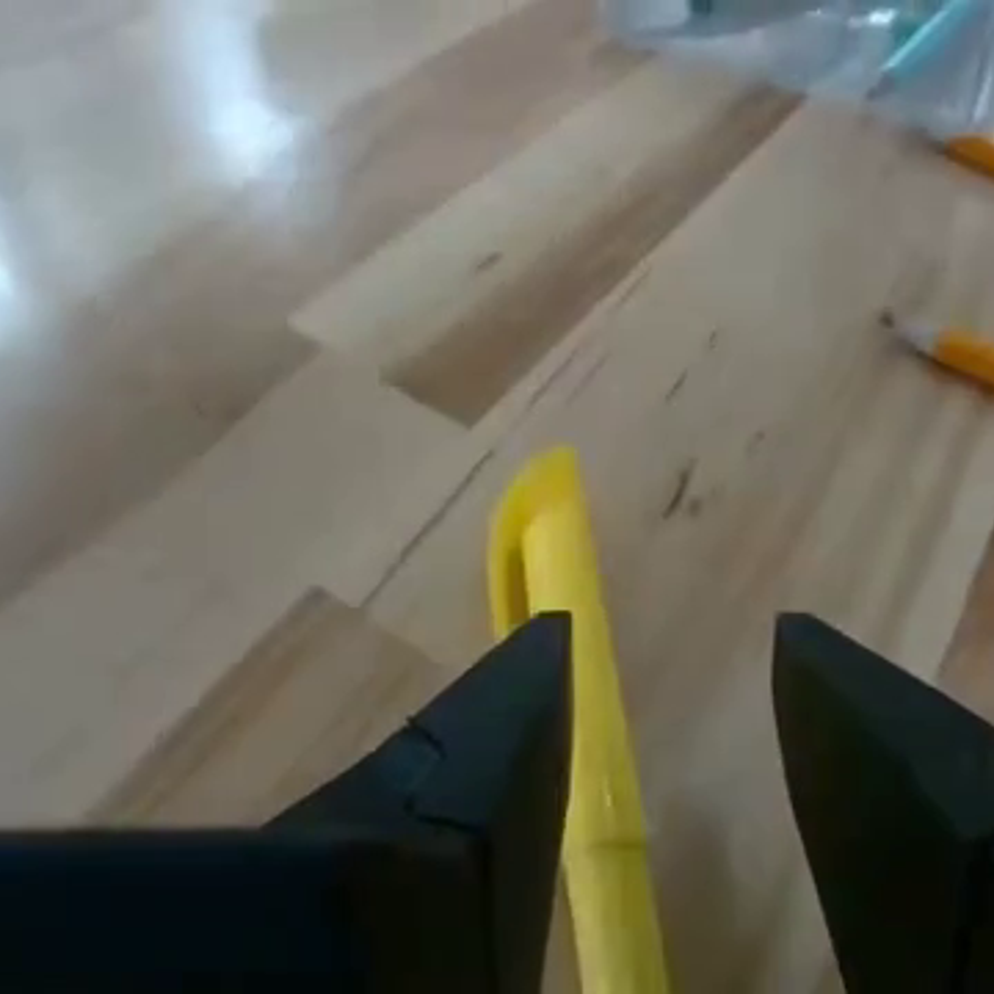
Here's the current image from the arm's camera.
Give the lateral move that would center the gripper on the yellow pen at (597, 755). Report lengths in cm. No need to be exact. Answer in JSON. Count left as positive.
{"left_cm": 1}
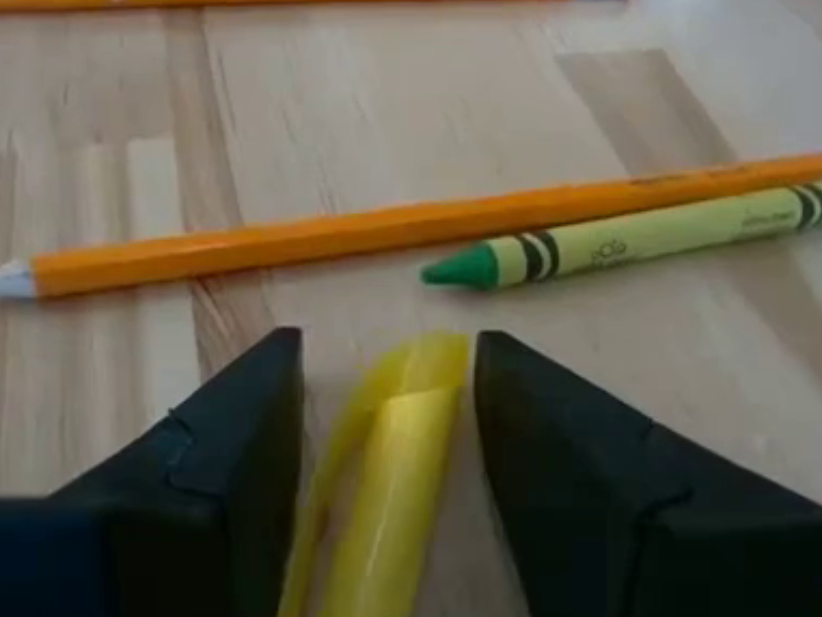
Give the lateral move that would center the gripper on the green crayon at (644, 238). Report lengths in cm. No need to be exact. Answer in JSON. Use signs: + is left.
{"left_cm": -5}
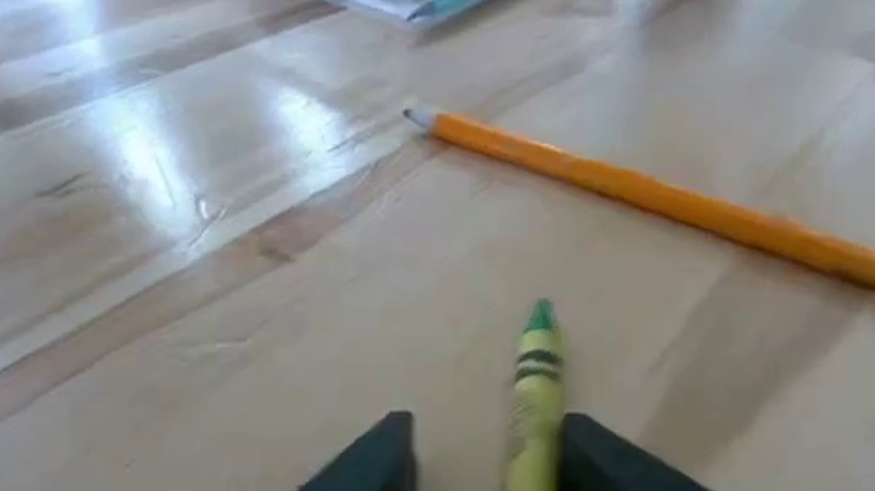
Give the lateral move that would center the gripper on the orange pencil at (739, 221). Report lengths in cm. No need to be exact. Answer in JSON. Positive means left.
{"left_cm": -6}
